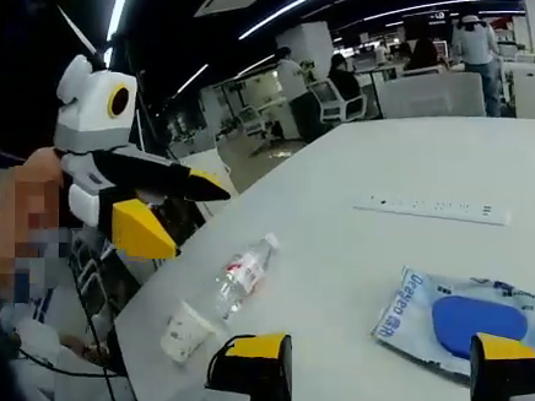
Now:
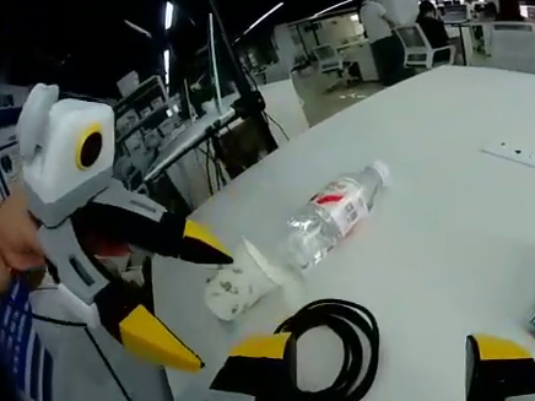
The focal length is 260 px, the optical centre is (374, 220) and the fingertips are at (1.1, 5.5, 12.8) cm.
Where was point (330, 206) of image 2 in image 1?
[235, 272]
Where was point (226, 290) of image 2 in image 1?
[175, 337]
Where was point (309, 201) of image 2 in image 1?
[223, 268]
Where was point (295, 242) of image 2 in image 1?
[216, 300]
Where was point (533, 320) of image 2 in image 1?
[373, 333]
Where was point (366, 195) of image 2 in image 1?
[260, 260]
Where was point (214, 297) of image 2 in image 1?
[167, 343]
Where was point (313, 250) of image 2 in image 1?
[229, 305]
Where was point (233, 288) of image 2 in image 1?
[179, 336]
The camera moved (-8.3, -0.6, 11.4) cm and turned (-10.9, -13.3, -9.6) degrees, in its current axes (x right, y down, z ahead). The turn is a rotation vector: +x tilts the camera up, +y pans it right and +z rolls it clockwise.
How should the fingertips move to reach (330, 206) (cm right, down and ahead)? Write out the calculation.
In image 1: (235, 272)
Lens distortion: too large to triangulate
Estimated depth ≈ 28.5 cm
Right of the camera = (x − centre x) × depth ÷ focal length = (330 − 374) × 28.5 ÷ 260 = -4.8 cm
Down from the camera = (y − centre y) × depth ÷ focal length = (206 − 220) × 28.5 ÷ 260 = -1.5 cm
From the fingertips = (right, down, depth) − fingertips = (-4.8, -1.5, 28.5) − (1.1, 5.5, 12.8) = (-5.9, -7.0, 15.7) cm
Between the fingers? no
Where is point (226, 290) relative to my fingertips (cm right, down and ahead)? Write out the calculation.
In image 1: (175, 337)
Lens distortion: too large to triangulate
Estimated depth ≈ 23.2 cm
Right of the camera ≈ -15.5 cm
Down from the camera ≈ 7.2 cm
From the fingertips = (right, down, depth) − fingertips = (-15.5, 7.2, 23.2) − (1.1, 5.5, 12.8) = (-16.6, 1.7, 10.4) cm
Between the fingers? no
